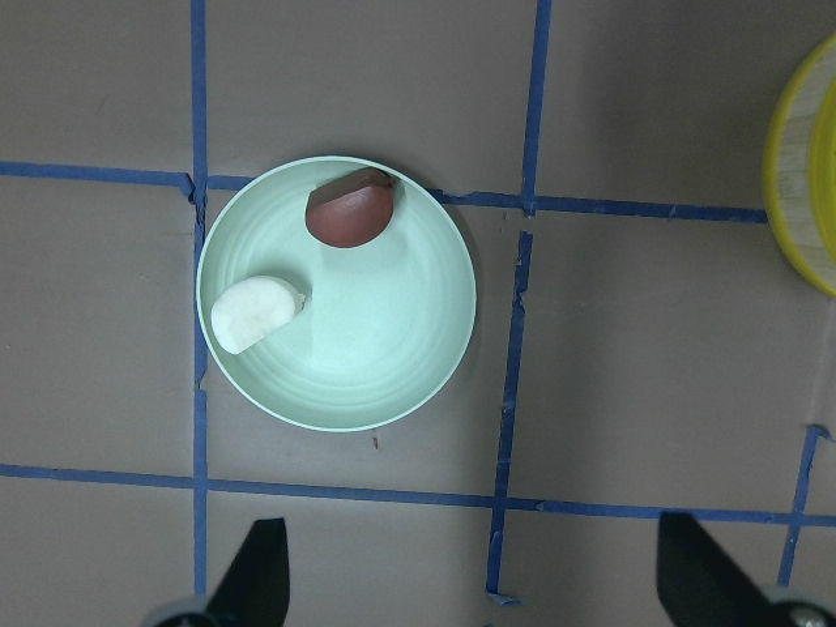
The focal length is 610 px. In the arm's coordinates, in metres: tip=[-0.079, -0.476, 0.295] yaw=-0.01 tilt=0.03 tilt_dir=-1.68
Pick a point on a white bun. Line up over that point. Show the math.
White bun: pixel (255, 314)
Spot straight below the gripper: (442, 338)
Gap right in the image ≈ -0.127 m
Gap up in the image ≈ 0.027 m
Image right, in the arm's axes = (cos(yaw), sin(yaw)) = (cos(-0.01), sin(-0.01)) = (1.000, -0.010)
Image up, in the arm's axes = (-sin(yaw), cos(yaw)) = (0.010, 1.000)
Move = gap right · image right + gap up · image up = -0.127 · (1.000, -0.010) + 0.027 · (0.010, 1.000) = (-0.127, 0.028) m
Target = tip + move = (-0.079, -0.476) + (-0.127, 0.028) = (-0.206, -0.448) m
Distance to move = √((-0.127)² + 0.028²) = 0.130 m
Already lined up (within 0.02 m)? 0.130 ≥ 0.02, so no
